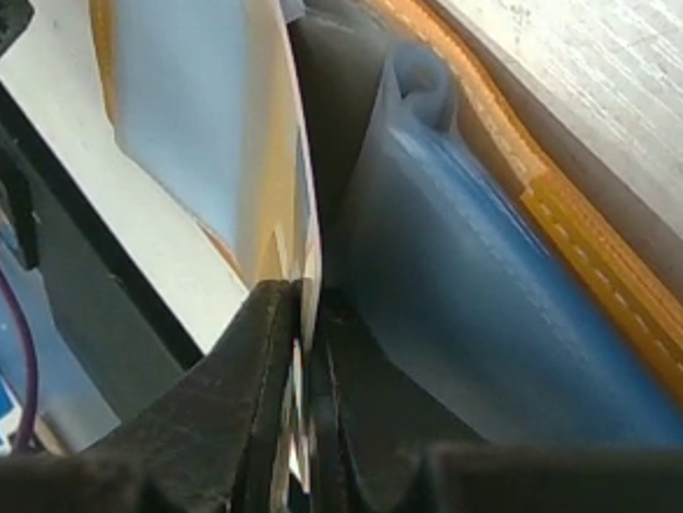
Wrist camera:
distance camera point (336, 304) 133 mm.
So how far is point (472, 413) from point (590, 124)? 45 mm.
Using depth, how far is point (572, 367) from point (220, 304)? 143 mm.
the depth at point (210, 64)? 158 mm.
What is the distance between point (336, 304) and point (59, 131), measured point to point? 176 mm.
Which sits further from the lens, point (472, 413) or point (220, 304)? Point (220, 304).
